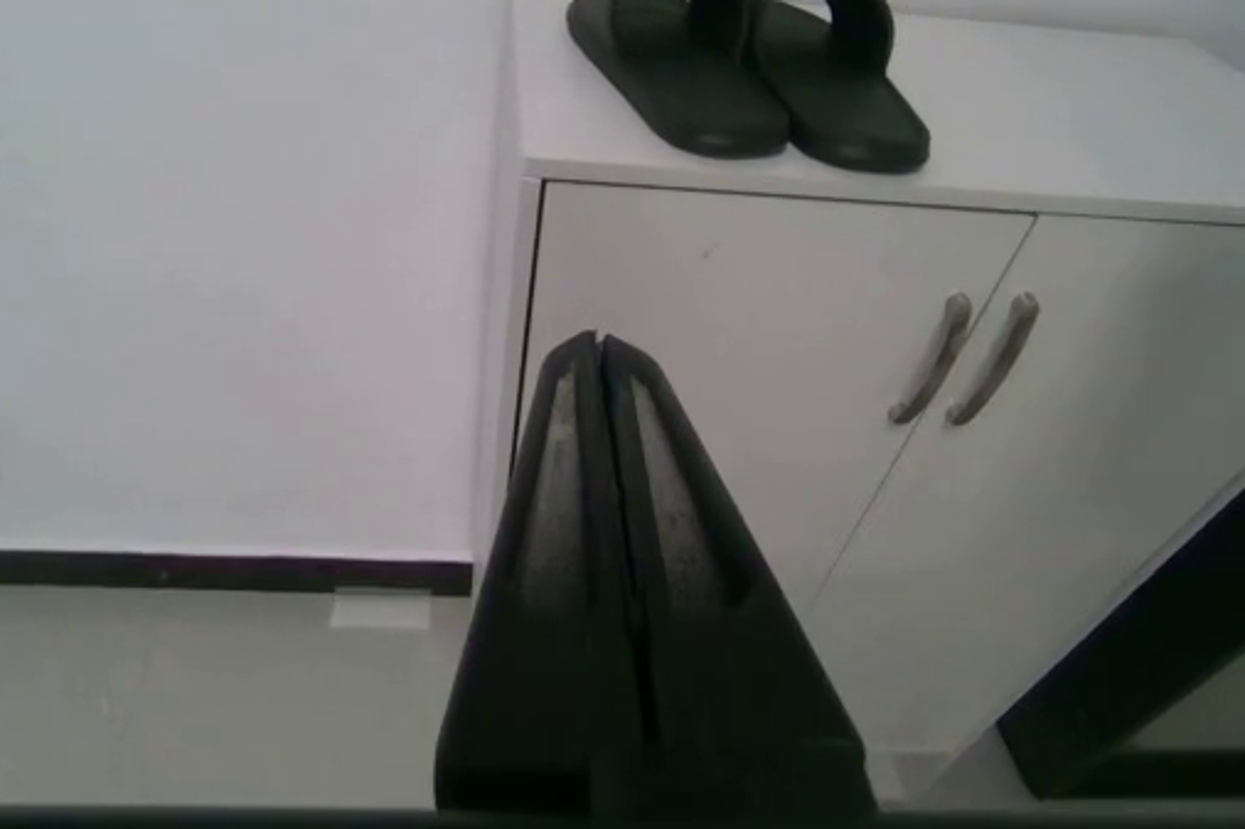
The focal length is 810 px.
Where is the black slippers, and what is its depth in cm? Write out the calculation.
Location: (749, 55)
Edges: (574, 41), (887, 72)
Span in pixels = sqrt((887 - 574)**2 + (72 - 41)**2) = 315 px
True span ~ 14.8 cm
Depth = focal length * true span / span in pixels = 810 * 14.8 / 315 = 38.1 cm
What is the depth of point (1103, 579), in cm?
51.4
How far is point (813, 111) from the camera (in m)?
0.33
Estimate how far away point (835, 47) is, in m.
0.39
